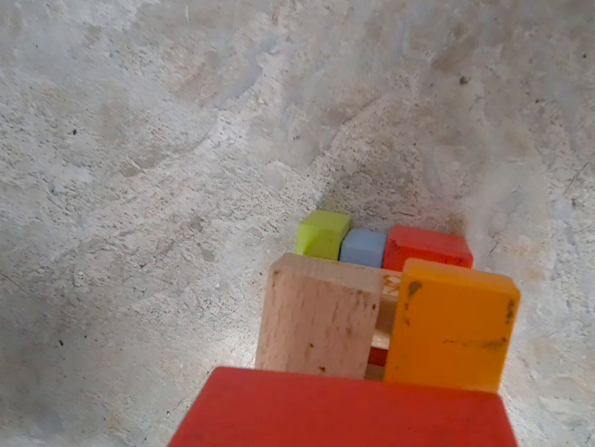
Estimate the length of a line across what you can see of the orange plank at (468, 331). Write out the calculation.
Physical size ≈ 2.9 cm
Opposite edges: (394, 318), (510, 339)
Size in the image = √((510 − 394)² + (339 − 318)²) = 118 px
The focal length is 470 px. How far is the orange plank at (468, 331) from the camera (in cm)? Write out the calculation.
Depth = focal length × physical size ÷ size in the image = 470 × 2.9 ÷ 118 = 11.6 cm
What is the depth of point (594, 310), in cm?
18.4
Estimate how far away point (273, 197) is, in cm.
19.3
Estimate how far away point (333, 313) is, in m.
0.120
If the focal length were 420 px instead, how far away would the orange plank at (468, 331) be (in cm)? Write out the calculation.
Depth = focal length × physical size ÷ size in the image = 420 × 2.9 ÷ 118 = 10.3 cm
